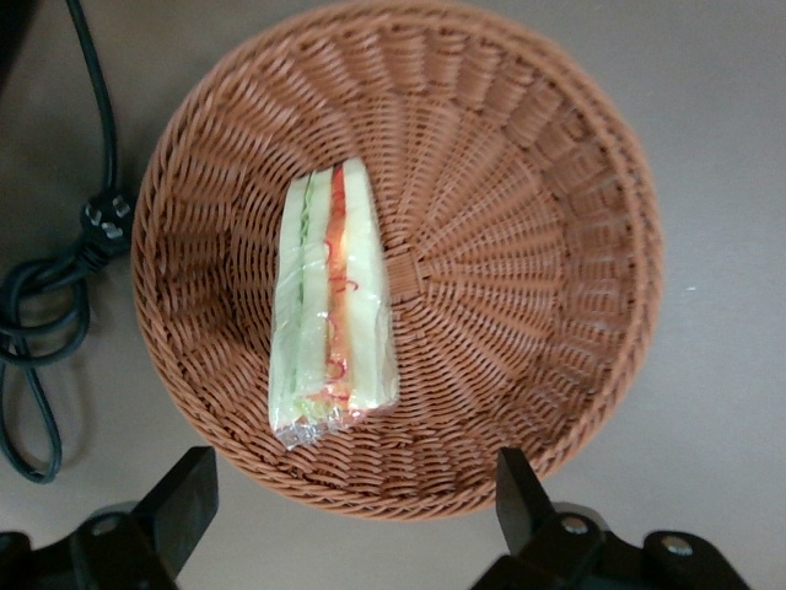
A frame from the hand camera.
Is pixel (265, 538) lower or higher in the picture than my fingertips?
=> In the picture, pixel (265, 538) appears lower than the fingertips.
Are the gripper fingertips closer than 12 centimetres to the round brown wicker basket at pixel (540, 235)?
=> No.
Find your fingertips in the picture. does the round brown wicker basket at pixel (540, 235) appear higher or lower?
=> The round brown wicker basket at pixel (540, 235) is higher in the picture.
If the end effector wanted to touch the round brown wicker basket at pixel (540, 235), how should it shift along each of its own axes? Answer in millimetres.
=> Go 103 millimetres right, 70 millimetres up and 147 millimetres forward.
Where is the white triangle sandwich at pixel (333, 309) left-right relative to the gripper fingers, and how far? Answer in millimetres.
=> It comes to 17 millimetres left.
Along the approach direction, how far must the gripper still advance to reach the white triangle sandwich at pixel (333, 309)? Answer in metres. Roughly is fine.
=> Looks like 0.07 metres.
